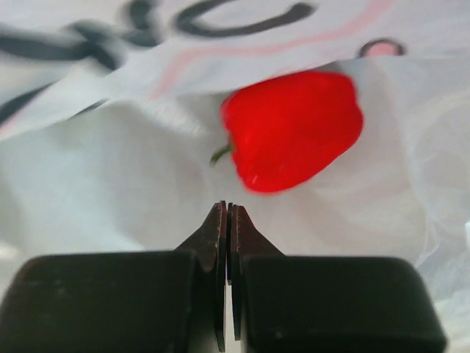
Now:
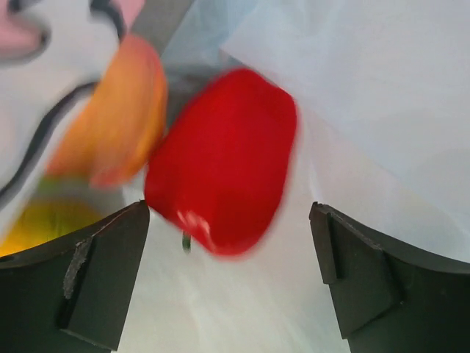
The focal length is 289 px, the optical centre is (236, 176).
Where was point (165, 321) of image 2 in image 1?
hidden
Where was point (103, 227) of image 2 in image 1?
on the gripper
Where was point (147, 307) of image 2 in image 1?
hidden
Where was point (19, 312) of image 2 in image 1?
on the gripper
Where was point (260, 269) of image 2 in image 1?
hidden
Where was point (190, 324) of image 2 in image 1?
hidden
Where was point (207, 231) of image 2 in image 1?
moved
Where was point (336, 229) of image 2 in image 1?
on the gripper
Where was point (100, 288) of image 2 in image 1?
on the gripper
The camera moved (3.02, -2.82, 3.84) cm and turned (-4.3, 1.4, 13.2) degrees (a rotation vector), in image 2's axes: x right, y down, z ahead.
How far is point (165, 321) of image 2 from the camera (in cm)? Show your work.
Match in image 1: hidden, so can't triangulate
Depth ≈ 24.8 cm
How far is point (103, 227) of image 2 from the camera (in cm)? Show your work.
Match in image 1: it moves with the camera, so can't triangulate
Depth ≈ 10.5 cm
